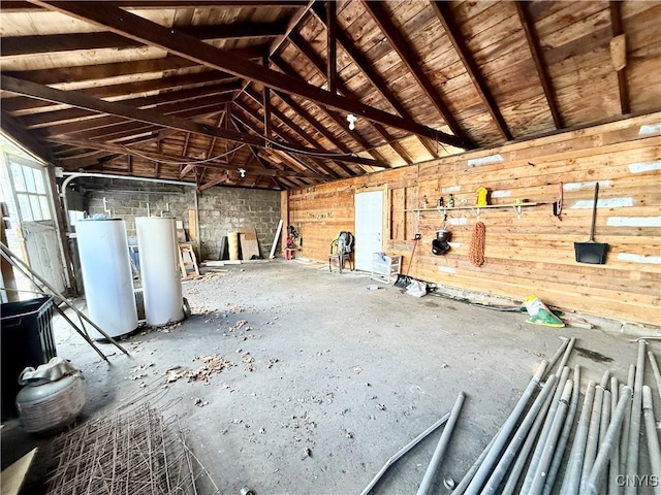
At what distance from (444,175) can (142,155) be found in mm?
6446

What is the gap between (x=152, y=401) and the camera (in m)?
2.02

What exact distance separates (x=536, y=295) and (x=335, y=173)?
18.8 ft

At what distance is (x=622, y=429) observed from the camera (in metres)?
1.66

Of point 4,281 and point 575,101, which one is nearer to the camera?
point 4,281

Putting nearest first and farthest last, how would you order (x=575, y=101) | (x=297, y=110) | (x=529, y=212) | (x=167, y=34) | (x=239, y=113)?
(x=167, y=34) → (x=575, y=101) → (x=529, y=212) → (x=297, y=110) → (x=239, y=113)

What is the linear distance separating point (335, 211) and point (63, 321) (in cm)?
643

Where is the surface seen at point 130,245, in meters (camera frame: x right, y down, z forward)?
(-4.86, -0.04, 6.14)

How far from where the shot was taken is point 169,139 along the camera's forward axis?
6.57m

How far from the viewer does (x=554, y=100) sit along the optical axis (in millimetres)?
3314

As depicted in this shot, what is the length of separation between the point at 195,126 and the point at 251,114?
205cm

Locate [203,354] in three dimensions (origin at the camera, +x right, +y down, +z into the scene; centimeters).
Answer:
(-139, 117, 277)

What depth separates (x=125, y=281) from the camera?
122 inches

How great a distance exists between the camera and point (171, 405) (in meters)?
1.97

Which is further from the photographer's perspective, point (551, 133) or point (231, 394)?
point (551, 133)

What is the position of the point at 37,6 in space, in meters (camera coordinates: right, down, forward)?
(-2.16, -1.78, 1.86)

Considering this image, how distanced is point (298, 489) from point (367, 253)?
19.3 ft

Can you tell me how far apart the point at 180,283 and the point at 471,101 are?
16.6ft

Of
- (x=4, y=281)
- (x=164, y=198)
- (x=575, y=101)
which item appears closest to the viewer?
(x=4, y=281)

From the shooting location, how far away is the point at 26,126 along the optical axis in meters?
3.67

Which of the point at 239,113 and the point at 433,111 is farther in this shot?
the point at 239,113

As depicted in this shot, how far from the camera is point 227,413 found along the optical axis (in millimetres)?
1909

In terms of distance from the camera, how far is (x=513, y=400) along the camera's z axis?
6.58ft
